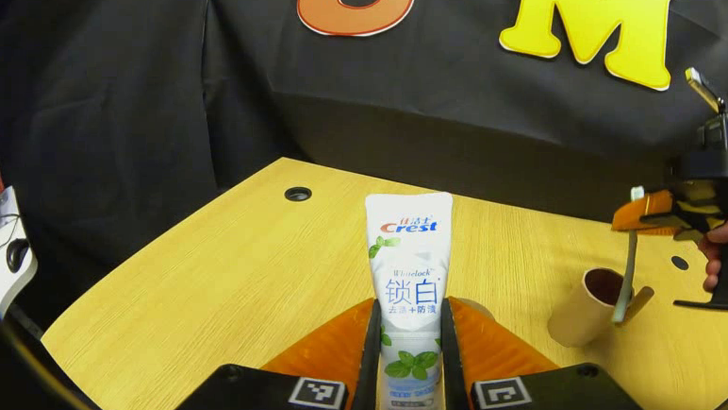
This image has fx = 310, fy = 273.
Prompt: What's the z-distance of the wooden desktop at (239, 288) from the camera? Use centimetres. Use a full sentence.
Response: Seen from the camera, the wooden desktop at (239, 288) lies at a depth of 35.7 centimetres.

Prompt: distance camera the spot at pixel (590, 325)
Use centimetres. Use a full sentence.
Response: The spot at pixel (590, 325) appears at a camera distance of 23.4 centimetres.

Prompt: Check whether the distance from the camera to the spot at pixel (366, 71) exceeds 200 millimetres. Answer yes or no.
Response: yes

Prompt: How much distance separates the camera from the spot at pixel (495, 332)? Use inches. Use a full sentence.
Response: In camera coordinates, the spot at pixel (495, 332) has a depth of 4.2 inches.

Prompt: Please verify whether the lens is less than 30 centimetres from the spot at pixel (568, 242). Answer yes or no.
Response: no

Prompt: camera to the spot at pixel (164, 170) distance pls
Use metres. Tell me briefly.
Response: The depth of the spot at pixel (164, 170) is 0.652 metres.

